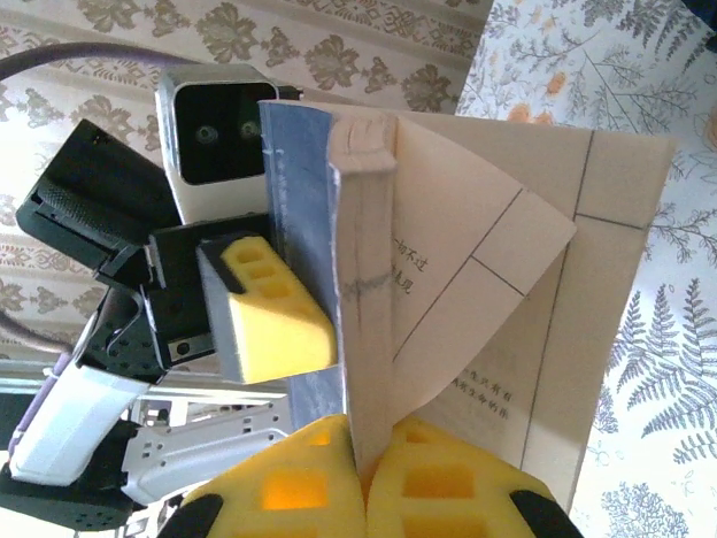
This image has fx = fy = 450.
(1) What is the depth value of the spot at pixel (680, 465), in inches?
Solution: 9.9 in
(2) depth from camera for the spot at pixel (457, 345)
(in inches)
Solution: 3.3 in
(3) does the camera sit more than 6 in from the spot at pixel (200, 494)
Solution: no
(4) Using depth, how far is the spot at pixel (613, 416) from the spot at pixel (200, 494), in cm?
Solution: 31.1 cm
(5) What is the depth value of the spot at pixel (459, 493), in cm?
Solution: 7.0 cm
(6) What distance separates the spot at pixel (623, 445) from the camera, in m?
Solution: 0.287 m
